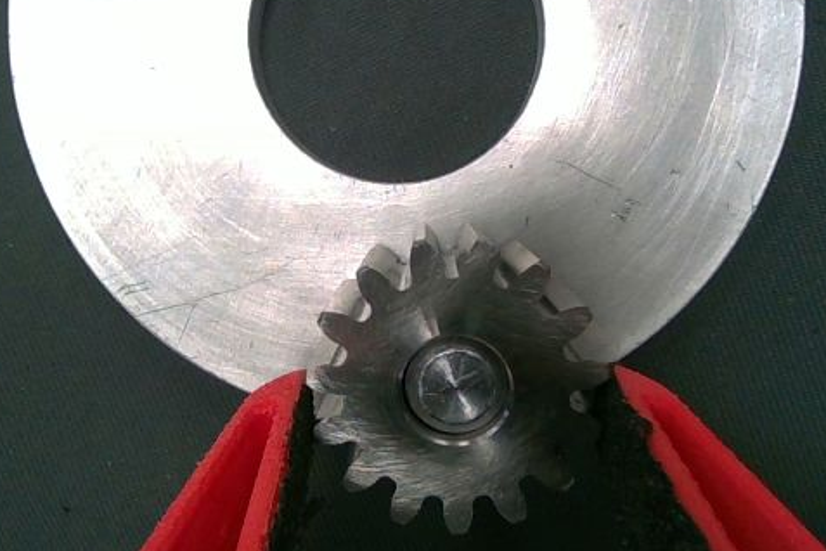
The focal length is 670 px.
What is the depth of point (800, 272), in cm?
12.0
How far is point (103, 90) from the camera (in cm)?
11.7
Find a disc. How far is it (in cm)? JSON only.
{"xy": [667, 137], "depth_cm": 11.2}
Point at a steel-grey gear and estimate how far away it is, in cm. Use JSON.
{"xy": [459, 388], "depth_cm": 8.6}
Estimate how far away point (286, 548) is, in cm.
7.1
